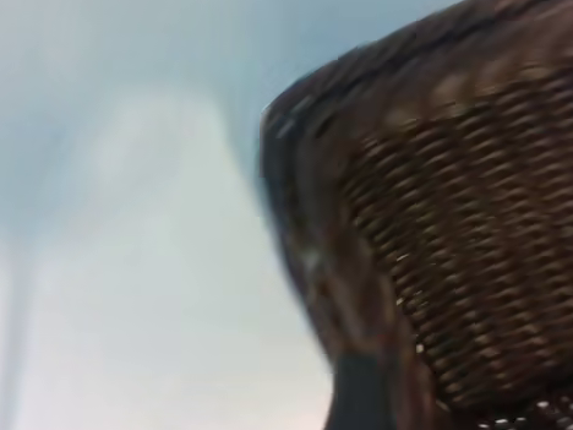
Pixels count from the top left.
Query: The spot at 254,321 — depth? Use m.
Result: 0.312 m.
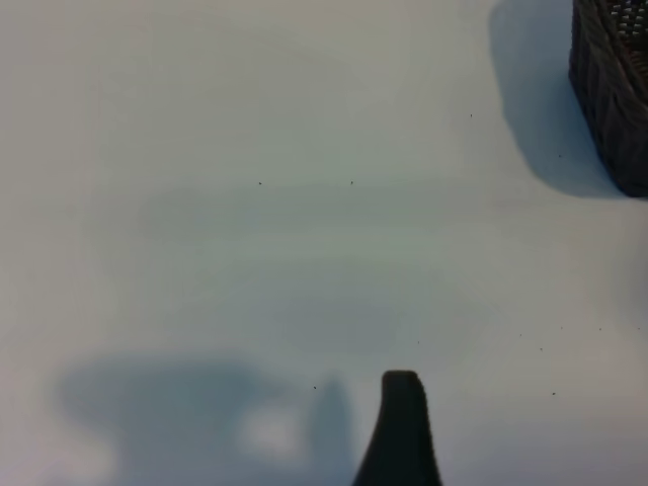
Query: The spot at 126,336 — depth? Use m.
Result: 0.307 m.
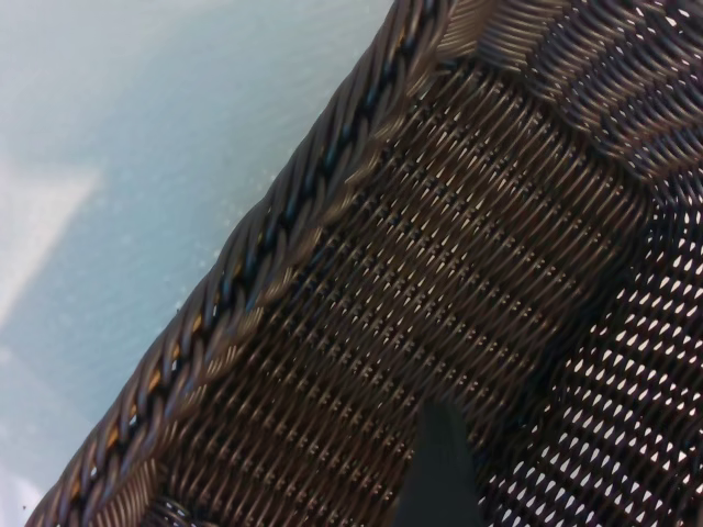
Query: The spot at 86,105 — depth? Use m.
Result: 0.251 m.
